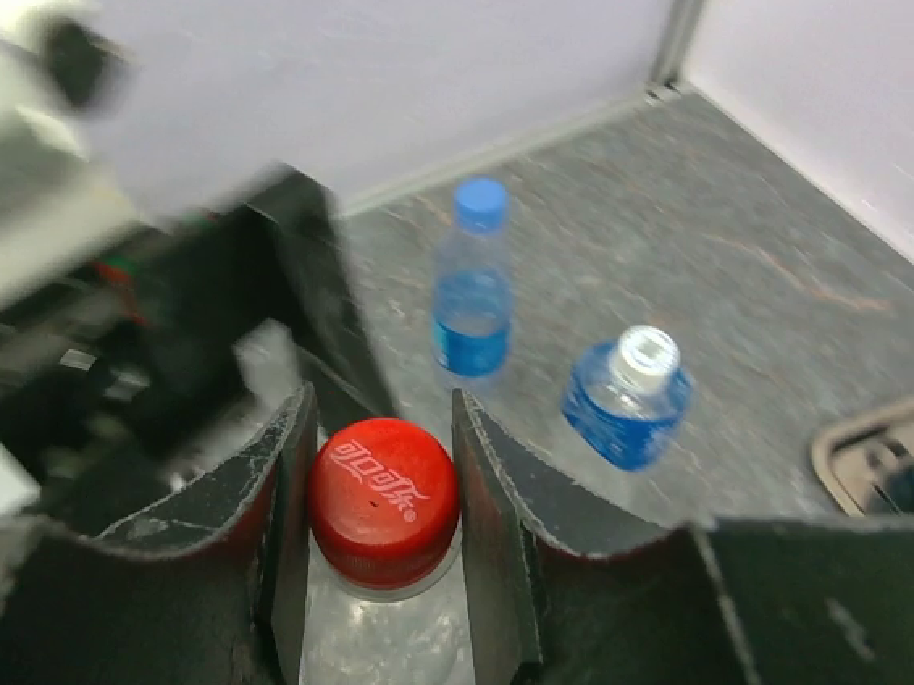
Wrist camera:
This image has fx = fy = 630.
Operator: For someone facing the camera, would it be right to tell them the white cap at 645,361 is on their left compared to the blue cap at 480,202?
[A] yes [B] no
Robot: A
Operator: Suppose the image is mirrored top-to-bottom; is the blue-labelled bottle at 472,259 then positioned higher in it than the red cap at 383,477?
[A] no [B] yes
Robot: A
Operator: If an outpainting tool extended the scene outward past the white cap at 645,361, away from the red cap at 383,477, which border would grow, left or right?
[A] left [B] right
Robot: B
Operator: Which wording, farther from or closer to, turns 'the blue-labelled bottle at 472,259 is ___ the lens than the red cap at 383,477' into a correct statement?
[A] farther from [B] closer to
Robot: A
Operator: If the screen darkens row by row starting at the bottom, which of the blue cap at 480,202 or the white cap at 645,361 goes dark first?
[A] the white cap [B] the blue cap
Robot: A
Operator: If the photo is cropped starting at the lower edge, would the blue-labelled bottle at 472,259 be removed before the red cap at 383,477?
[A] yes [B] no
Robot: B
